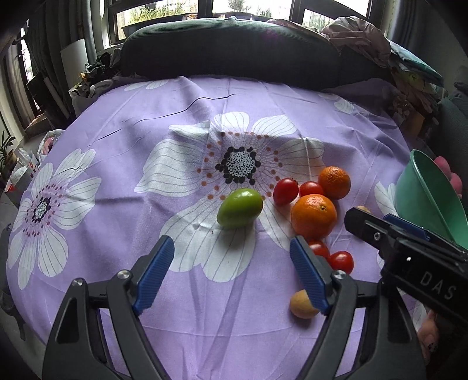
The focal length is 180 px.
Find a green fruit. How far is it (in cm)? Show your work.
Location: (239, 207)
Edge pixels: (222, 227), (257, 191)
Apparent size = sqrt((257 - 222)^2 + (227 - 191)^2) = 50 px
Physical size: about 4.6 cm
Depth = focal length * physical size / apparent size = 180 * 4.6 / 50 = 16.6 cm
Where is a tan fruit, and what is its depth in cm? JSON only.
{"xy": [302, 304], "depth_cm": 11.2}
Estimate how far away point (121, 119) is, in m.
0.276
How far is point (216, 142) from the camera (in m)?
0.210
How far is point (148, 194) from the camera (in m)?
0.153
